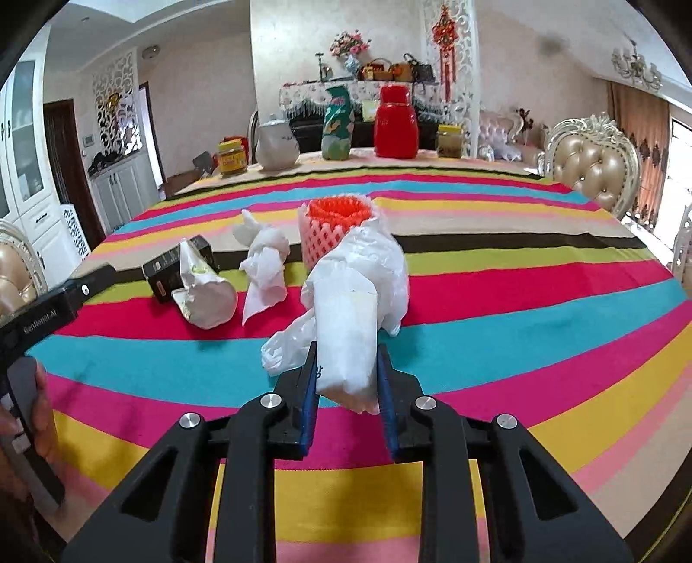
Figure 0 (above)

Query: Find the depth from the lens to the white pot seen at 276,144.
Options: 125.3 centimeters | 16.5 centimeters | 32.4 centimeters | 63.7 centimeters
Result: 63.7 centimeters
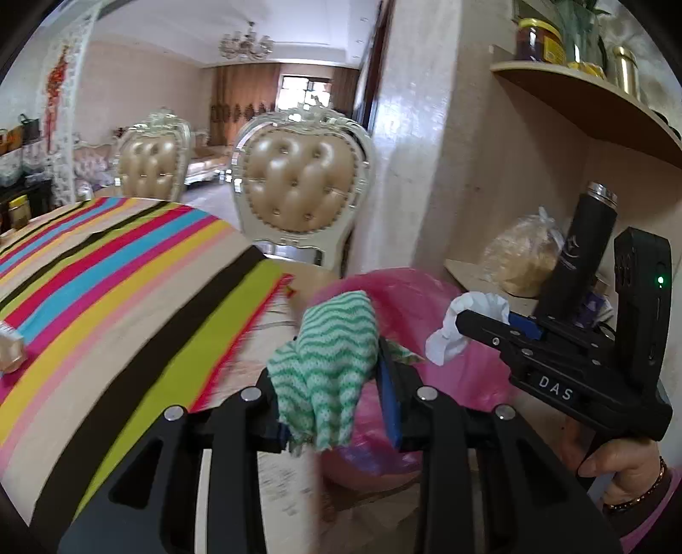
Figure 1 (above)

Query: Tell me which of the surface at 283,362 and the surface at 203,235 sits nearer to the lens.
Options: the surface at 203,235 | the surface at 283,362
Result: the surface at 283,362
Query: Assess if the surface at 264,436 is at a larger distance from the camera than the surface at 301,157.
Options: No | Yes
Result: No
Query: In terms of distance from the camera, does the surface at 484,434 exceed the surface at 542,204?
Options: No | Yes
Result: No
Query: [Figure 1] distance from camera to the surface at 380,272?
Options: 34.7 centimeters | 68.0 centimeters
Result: 34.7 centimeters
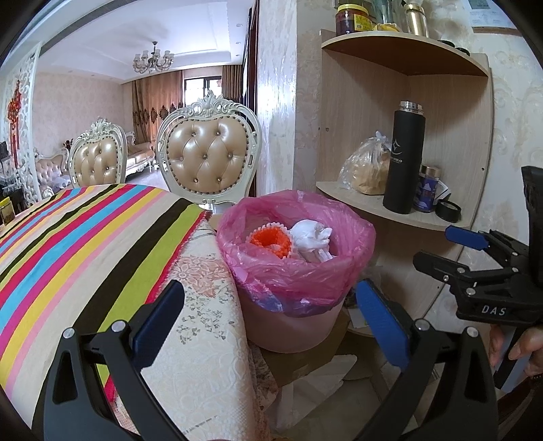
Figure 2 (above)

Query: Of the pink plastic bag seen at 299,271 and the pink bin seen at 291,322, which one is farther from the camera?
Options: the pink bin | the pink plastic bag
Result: the pink bin
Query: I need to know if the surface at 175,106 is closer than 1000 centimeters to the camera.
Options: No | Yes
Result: Yes
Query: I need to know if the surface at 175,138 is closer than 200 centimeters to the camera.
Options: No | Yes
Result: Yes
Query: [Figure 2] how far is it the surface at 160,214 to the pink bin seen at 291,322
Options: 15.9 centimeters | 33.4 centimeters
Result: 33.4 centimeters
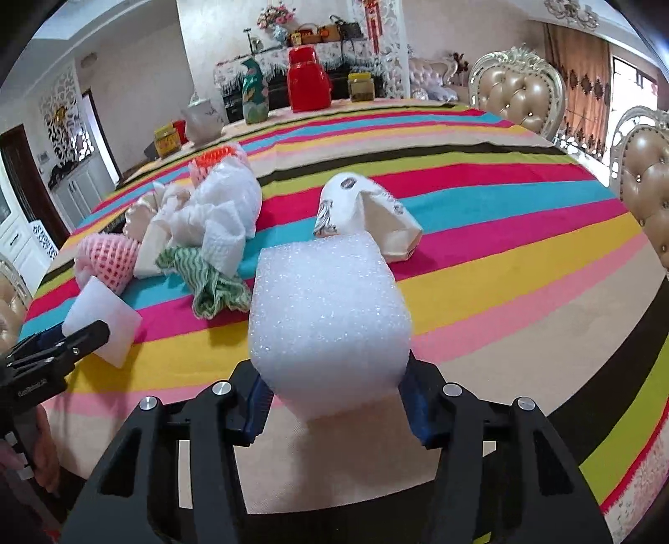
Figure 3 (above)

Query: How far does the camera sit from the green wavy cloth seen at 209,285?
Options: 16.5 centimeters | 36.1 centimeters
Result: 16.5 centimeters
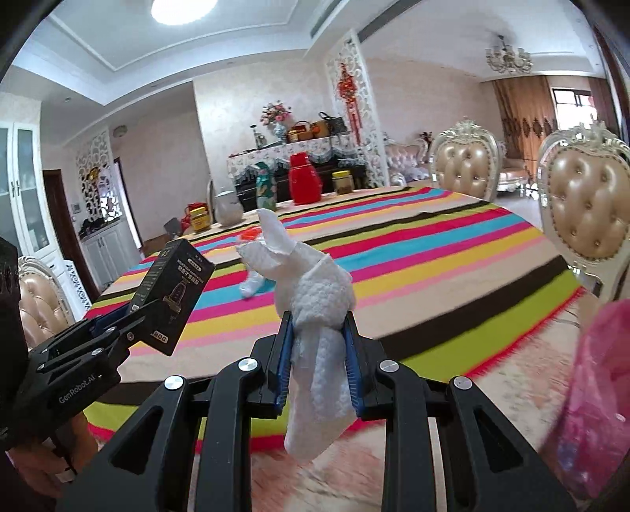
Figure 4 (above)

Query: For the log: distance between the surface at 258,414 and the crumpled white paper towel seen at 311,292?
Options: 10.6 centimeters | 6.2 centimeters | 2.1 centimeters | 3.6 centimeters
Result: 6.2 centimeters
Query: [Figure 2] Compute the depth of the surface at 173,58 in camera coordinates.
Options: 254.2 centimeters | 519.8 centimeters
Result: 254.2 centimeters
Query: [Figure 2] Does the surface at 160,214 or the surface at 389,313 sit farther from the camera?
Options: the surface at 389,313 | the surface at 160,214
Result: the surface at 160,214
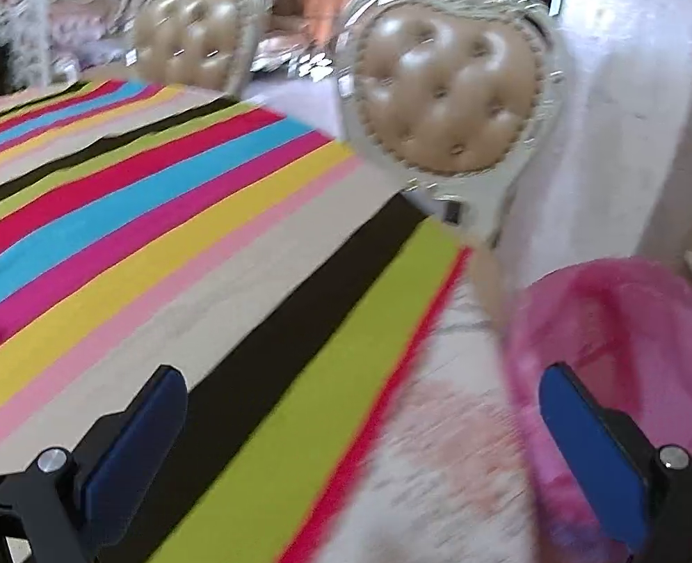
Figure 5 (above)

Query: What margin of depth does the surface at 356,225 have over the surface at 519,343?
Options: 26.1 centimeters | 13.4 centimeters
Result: 13.4 centimeters
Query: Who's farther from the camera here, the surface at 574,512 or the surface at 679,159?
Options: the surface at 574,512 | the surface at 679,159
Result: the surface at 679,159
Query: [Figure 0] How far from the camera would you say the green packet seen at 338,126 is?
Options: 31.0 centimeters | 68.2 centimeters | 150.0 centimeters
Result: 68.2 centimeters
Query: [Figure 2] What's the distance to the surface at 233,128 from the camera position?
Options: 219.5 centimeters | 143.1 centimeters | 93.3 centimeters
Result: 93.3 centimeters
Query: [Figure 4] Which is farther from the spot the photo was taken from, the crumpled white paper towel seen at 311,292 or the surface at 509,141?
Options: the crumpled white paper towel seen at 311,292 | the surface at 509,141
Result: the surface at 509,141
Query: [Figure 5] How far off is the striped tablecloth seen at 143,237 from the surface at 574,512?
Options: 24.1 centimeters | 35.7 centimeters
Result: 35.7 centimeters
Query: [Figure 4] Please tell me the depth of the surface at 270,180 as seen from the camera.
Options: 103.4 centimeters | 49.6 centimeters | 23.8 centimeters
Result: 103.4 centimeters
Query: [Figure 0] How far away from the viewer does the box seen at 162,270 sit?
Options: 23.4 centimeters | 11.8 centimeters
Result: 23.4 centimeters
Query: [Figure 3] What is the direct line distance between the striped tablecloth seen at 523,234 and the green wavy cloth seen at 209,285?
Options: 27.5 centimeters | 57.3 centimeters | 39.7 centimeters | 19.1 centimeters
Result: 27.5 centimeters
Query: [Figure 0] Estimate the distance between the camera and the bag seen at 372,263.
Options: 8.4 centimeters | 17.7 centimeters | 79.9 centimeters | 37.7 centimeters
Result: 17.7 centimeters
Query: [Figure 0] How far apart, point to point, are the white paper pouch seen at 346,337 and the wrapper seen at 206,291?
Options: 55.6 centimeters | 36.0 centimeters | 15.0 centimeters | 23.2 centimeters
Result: 15.0 centimeters
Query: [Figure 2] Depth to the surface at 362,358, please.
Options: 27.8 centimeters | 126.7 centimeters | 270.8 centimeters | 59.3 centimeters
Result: 59.3 centimeters
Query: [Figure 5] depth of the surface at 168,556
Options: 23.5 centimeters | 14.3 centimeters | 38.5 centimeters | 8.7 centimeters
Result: 14.3 centimeters
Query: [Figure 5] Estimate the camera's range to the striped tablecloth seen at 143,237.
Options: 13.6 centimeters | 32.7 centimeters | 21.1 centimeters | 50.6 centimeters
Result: 32.7 centimeters
